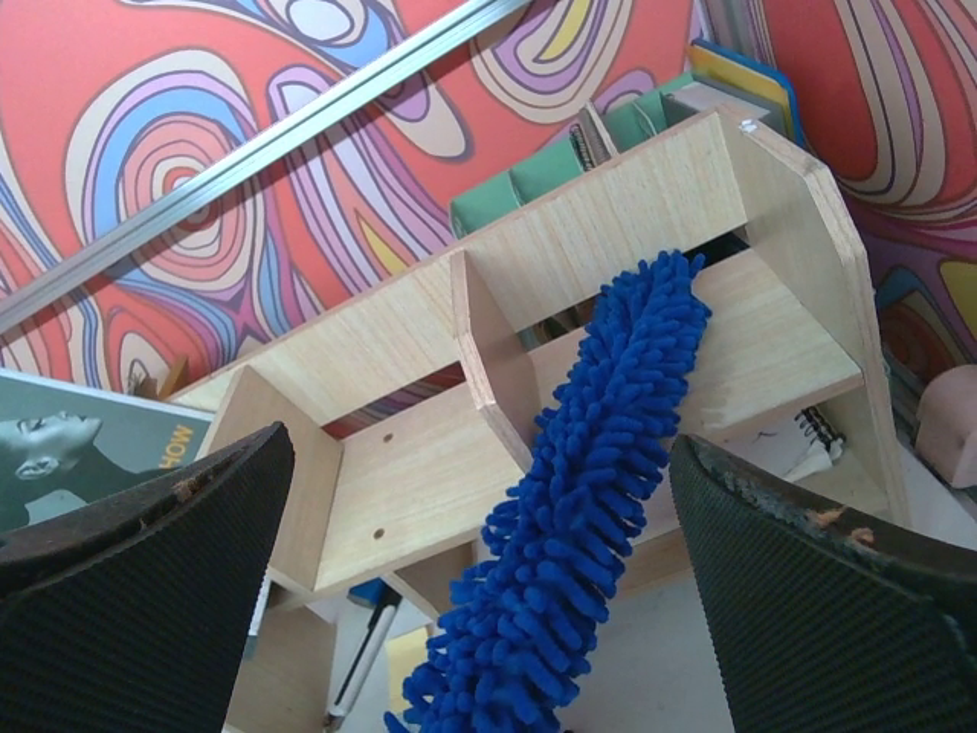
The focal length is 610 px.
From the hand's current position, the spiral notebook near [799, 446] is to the right.
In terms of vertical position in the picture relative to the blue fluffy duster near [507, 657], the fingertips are further up.
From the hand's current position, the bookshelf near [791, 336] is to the right.
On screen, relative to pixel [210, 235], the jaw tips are lower.
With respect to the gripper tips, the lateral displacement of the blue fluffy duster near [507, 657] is 1.0 centimetres to the right.
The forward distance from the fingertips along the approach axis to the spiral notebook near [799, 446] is 15.5 centimetres.
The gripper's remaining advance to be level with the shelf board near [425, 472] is 14.5 centimetres.
